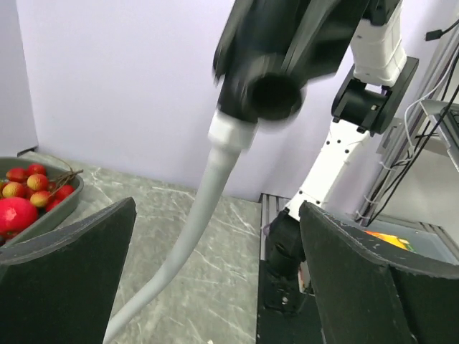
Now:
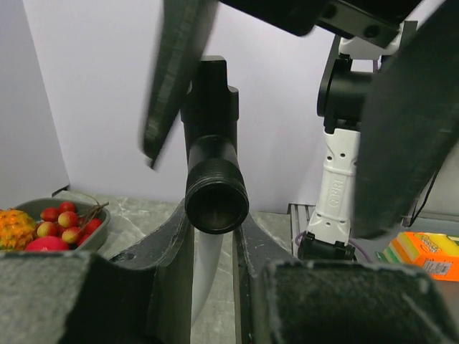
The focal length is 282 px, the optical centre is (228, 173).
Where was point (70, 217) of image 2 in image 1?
[41, 180]
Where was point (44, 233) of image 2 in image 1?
[11, 194]
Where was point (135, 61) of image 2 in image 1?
[127, 27]
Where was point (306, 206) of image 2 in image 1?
[277, 197]
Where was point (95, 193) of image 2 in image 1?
[66, 158]
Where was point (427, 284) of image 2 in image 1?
on the gripper
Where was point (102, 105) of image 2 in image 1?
[85, 68]
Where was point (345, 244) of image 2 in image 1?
hidden
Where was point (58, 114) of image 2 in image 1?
[33, 69]
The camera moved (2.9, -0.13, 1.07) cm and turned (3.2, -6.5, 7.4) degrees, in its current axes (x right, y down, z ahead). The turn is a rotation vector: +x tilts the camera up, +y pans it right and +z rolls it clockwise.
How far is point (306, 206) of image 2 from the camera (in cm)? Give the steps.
Same point in image 1: (277, 197)
Lens distortion: small
Without the rotation = (277, 197) rotated by (-3.2, 6.5, -7.4) degrees = (315, 205)
Shift in x = 315 − 306 = 9 px, too small to triangulate
Depth by eye ≈ 81.6 cm
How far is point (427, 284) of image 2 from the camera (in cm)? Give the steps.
Same point in image 1: it moves with the camera, so can't triangulate
Depth by eye ≈ 3.5 cm
